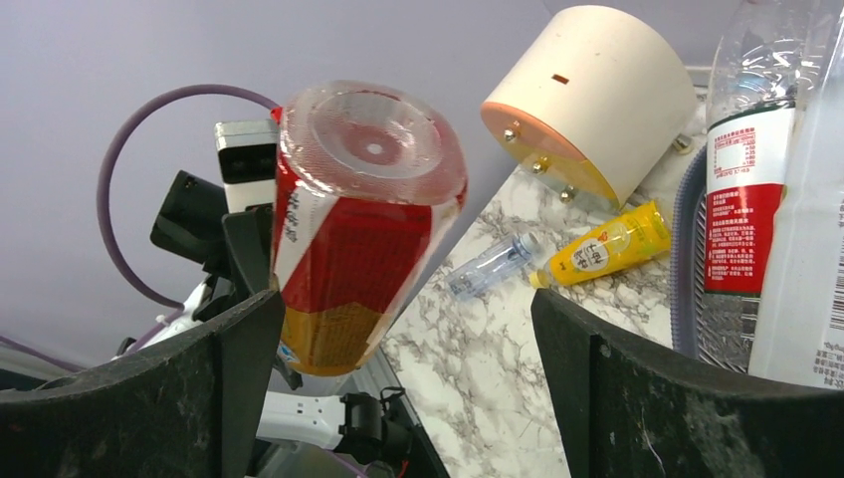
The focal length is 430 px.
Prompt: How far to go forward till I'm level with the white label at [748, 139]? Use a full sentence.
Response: The forward offset of the white label at [748, 139] from the gripper's fingertips along the gripper's axis is 8.9 cm.

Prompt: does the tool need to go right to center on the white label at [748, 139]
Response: yes

